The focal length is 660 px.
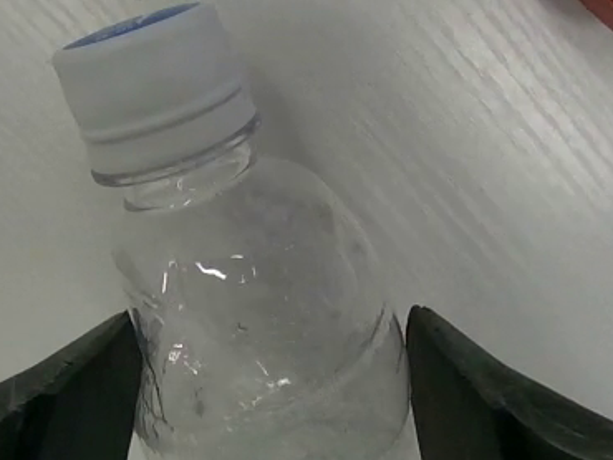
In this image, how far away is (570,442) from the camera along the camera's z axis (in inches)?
2.86

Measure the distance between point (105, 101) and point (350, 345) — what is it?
0.247 ft

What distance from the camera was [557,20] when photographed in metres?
0.178

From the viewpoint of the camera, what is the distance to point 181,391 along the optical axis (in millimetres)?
143

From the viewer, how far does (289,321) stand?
0.145 meters

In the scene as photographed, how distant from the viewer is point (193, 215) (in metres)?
0.138

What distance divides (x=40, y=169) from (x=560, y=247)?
15.9 cm

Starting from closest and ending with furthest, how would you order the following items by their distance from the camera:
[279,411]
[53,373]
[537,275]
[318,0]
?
[53,373] → [279,411] → [318,0] → [537,275]

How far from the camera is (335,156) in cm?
19.0

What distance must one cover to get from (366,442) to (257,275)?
50mm

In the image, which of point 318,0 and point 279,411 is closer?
point 279,411

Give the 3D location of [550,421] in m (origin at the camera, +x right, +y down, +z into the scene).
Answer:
(0.031, 0.024, 0.083)

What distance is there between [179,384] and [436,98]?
0.343 ft

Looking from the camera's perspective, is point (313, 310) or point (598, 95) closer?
point (313, 310)

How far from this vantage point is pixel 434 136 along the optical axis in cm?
18.9

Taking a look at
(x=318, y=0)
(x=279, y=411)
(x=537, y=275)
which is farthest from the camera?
(x=537, y=275)

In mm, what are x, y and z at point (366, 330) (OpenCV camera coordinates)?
(14, 24, 155)

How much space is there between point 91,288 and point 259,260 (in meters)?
0.086

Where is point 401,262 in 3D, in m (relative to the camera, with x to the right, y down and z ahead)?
(0.029, 0.010, 0.204)

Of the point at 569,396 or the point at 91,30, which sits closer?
the point at 91,30

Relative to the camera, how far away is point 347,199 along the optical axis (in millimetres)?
196

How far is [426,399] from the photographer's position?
0.128m

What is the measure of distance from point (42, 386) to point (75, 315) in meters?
0.116
